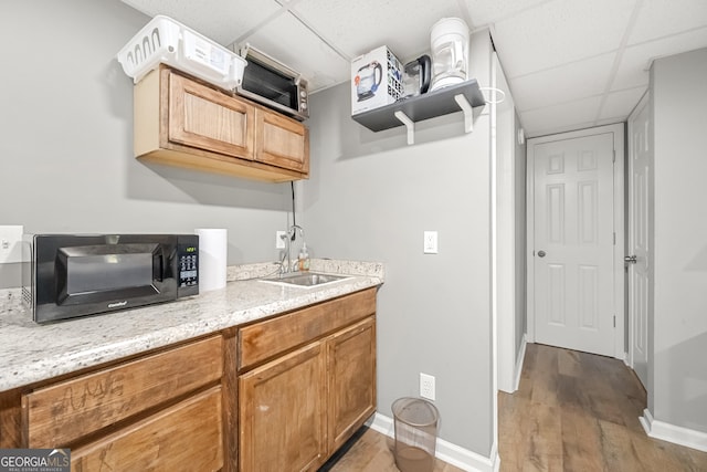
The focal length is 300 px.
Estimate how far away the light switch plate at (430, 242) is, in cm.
170.5
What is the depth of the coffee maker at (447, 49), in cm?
144.1
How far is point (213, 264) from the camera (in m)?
1.475
